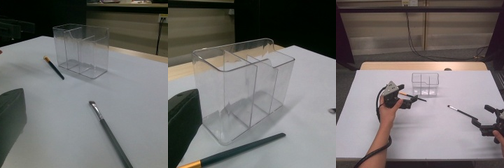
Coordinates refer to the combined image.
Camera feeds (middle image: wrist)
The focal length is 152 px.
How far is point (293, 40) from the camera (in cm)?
123.3
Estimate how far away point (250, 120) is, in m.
0.203
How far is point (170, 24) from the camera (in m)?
1.236
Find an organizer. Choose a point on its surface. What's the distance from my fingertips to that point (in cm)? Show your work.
Where the fingertips would meet: pixel (272, 94), depth ≈ 11.4 cm
Organizer: pixel (245, 87), depth ≈ 16.1 cm
Forward = object depth - fingertip depth = 16.1 - 11.4 = 4.7 cm
Right of the fingertips ≈ -2.5 cm
Down from the fingertips ≈ -0.4 cm
Straight-line distance = √(forward² + right² + down²) = √(4.7² + (-2.5)² + (-0.4)²) = 5.3 cm
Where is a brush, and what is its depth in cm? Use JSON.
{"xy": [245, 148], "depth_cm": 18.1}
